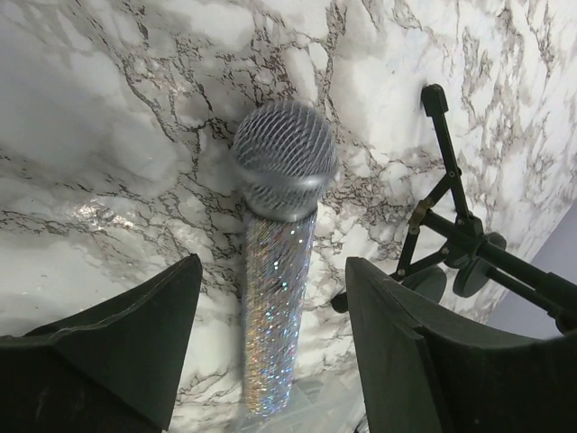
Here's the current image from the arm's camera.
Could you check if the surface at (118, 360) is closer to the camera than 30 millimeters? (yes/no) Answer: No.
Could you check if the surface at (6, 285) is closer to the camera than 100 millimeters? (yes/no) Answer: No.
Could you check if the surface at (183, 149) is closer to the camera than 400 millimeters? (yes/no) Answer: Yes.
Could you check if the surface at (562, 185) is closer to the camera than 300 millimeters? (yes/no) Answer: No.
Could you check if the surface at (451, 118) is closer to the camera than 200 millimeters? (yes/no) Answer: No.
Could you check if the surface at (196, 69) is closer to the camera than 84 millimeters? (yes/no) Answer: No.
